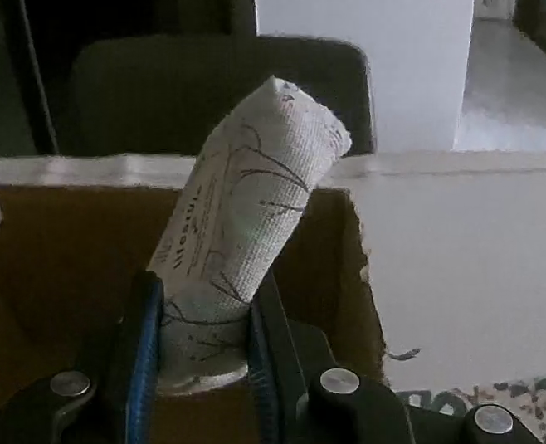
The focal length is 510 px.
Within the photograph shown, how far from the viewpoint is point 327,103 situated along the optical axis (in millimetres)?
557

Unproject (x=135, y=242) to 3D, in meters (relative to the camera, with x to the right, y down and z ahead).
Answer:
(-0.076, 0.012, 0.279)

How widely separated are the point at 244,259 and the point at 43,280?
0.23 m

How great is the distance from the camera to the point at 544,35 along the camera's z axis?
9.209ft

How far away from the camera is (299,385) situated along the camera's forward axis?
3.38 inches

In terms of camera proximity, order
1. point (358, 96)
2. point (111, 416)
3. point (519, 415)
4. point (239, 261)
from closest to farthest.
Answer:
point (111, 416) → point (239, 261) → point (519, 415) → point (358, 96)

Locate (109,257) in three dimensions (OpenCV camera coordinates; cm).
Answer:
(-9.4, 2.2, 28.7)

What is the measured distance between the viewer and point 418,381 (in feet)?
1.13

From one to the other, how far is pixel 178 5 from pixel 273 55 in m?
0.99

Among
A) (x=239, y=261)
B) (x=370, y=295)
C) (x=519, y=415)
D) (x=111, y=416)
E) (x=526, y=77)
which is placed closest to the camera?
(x=111, y=416)

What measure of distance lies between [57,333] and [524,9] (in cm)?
357.7

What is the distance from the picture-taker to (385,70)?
1.35m

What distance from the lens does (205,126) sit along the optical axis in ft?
1.89

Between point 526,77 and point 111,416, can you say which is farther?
point 526,77

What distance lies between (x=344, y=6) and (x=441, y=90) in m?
0.38

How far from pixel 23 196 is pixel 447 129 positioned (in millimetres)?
1409

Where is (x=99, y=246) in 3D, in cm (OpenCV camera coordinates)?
(-9.9, 1.5, 28.2)

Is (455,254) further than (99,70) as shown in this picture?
No

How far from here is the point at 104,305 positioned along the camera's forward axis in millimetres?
314

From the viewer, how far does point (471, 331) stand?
37.3 cm

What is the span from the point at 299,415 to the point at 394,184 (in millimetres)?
461

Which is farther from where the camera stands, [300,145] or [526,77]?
[526,77]

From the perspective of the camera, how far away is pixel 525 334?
36.6 cm
